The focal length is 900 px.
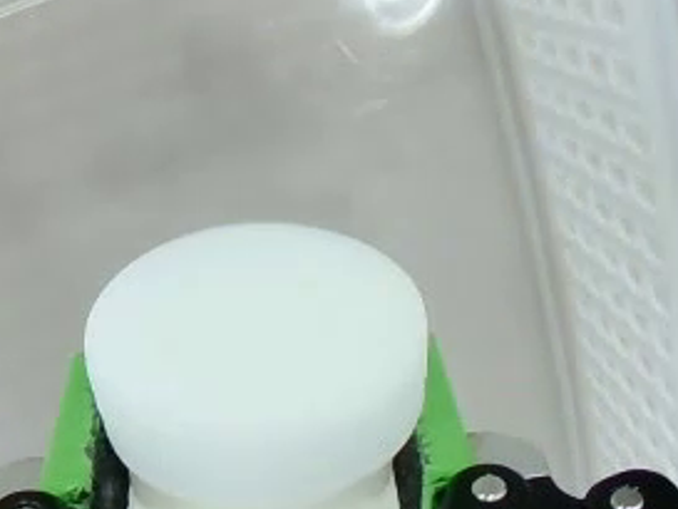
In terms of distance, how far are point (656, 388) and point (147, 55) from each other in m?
0.14

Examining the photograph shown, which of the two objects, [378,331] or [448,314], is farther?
[448,314]

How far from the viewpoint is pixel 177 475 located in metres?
0.12

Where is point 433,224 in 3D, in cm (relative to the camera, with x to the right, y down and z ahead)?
(2.4, -0.7, 23.0)

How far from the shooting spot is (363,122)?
21.7 centimetres

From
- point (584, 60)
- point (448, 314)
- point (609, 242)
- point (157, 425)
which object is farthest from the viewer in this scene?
point (448, 314)

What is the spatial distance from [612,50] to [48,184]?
0.14m

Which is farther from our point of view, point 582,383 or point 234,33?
point 582,383

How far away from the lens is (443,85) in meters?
0.21

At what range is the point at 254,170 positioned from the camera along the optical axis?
218 millimetres

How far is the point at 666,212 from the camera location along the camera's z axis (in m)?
0.16

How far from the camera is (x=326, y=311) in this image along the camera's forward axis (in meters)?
0.13

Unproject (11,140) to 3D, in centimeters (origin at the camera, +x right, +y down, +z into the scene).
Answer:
(-7.9, -2.7, 20.7)

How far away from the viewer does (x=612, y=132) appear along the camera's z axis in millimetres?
174

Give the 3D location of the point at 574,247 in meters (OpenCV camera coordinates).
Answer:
(0.059, -0.001, 0.221)

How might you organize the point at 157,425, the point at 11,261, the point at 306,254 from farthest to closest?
the point at 11,261, the point at 306,254, the point at 157,425

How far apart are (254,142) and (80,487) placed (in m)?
0.12

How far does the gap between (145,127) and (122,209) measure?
0.072 feet

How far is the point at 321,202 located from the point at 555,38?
0.07 meters

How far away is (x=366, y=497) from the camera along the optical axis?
13.3cm

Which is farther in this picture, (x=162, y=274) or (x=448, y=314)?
(x=448, y=314)

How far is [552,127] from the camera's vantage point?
206 millimetres

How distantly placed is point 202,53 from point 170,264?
3.32 inches
